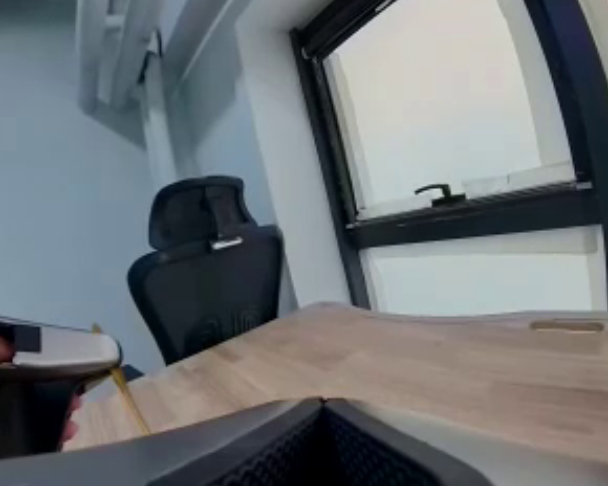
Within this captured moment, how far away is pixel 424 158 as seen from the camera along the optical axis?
36.01 inches

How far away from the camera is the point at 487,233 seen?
29.91 inches

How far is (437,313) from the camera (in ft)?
3.228

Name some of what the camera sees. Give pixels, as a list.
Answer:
- spoon (126, 399)

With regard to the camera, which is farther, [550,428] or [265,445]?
[550,428]

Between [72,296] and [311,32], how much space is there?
164.0cm

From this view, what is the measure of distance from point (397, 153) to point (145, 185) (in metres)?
1.355

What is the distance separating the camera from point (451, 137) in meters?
0.827

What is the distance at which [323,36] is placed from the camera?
1.026m

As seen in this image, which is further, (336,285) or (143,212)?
(143,212)

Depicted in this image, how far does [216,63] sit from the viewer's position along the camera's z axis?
1.189 meters

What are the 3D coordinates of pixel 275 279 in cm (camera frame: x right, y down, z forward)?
(-9.1, 11.8, 100.9)

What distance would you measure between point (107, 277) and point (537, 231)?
182.4 cm

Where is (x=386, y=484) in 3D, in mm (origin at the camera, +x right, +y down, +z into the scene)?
(21, 66, 72)

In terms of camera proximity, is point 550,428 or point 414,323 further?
point 414,323

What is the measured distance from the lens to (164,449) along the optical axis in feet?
0.241

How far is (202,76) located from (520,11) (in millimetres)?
1280

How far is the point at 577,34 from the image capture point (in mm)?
435
